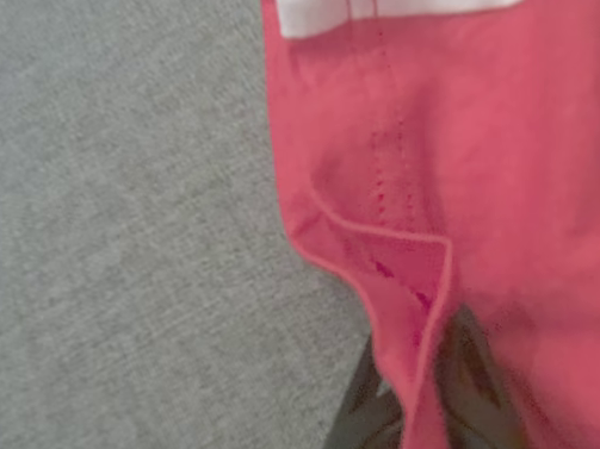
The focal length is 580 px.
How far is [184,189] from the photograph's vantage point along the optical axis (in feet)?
0.358

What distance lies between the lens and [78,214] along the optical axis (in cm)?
11.4

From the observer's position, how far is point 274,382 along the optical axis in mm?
89

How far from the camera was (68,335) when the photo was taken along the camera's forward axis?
10.3 centimetres

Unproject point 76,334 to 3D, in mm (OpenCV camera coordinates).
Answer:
(-36, 18, 103)

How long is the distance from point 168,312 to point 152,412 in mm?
16

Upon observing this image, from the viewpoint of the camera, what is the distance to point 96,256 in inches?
4.27

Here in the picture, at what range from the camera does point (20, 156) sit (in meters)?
0.126

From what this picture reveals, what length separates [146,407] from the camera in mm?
94

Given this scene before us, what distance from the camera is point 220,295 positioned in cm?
9.8

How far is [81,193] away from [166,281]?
0.027 metres

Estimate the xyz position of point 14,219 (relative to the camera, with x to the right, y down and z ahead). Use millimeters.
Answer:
(-51, -1, 119)

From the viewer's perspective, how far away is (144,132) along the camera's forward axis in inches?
4.66

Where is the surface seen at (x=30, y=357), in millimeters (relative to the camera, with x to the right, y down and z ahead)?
(-43, 22, 104)
